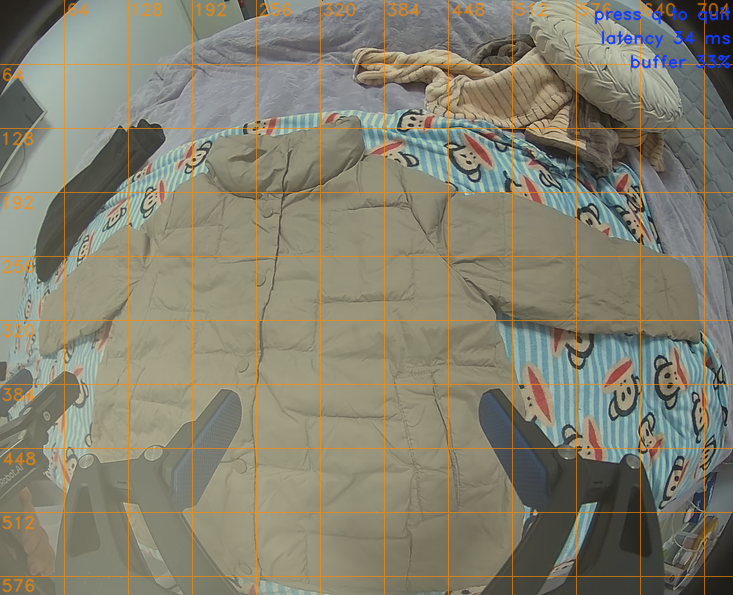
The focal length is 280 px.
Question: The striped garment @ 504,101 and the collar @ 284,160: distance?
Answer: In the real scene, the striped garment @ 504,101 and the collar @ 284,160 are separated by 41.7cm, point to point.

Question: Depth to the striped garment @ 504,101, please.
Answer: From where the picture was taken, the striped garment @ 504,101 is about 36.1cm away.

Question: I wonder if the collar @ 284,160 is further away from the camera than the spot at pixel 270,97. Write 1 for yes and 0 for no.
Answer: 0

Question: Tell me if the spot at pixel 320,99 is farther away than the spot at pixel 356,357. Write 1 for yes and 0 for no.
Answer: 1

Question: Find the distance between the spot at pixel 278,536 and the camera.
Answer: Along the camera's viewing axis, the spot at pixel 278,536 is 20.0cm out.

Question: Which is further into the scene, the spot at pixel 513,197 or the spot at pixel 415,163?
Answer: Comparing the spot at pixel 415,163 and the spot at pixel 513,197, the more distant object is the spot at pixel 415,163.

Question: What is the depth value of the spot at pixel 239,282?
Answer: Seen from the camera, the spot at pixel 239,282 lies at a depth of 31.8cm.

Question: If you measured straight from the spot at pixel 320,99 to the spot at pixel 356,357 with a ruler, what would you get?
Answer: Taking depth into account, the spot at pixel 320,99 and the spot at pixel 356,357 are 52.4cm apart.

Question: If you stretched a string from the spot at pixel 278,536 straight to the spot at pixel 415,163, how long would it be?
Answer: The distance separating the spot at pixel 278,536 and the spot at pixel 415,163 is roughly 50.3cm.

